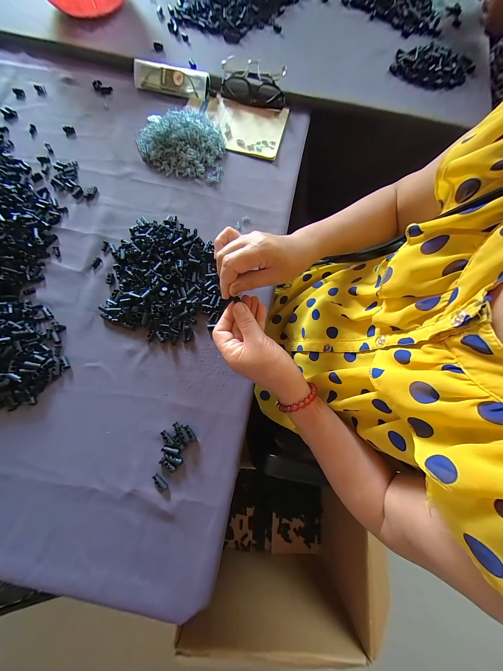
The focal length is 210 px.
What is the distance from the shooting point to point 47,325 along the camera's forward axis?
0.337 meters

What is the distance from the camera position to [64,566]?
275 millimetres

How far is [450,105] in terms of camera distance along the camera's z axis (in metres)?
0.476

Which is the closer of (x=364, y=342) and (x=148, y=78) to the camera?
(x=364, y=342)

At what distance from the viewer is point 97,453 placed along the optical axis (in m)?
0.306

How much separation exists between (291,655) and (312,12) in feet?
4.781

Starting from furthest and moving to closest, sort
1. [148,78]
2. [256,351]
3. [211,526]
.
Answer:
1. [148,78]
2. [211,526]
3. [256,351]

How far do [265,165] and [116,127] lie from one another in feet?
1.038

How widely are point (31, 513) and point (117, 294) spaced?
12.78 inches

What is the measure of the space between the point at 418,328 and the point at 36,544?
535 millimetres

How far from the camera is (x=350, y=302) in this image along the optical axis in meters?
0.317

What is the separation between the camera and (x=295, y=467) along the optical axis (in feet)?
1.078

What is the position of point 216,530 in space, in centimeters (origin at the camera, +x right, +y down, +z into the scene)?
(-4.6, 25.8, 28.3)

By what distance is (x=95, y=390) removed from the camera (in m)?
0.322

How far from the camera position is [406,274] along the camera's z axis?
20.9 cm

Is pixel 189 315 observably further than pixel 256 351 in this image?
Yes

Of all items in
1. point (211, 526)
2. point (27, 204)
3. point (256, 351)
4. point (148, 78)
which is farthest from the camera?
point (148, 78)

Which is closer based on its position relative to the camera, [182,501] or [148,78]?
[182,501]

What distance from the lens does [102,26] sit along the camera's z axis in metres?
0.474

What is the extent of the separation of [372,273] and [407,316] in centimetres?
13.4

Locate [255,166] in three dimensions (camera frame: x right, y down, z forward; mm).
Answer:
(8, -333, 421)

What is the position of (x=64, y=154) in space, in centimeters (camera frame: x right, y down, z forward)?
(-36.1, -35.0, 41.2)

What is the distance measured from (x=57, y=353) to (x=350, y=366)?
1.423 ft
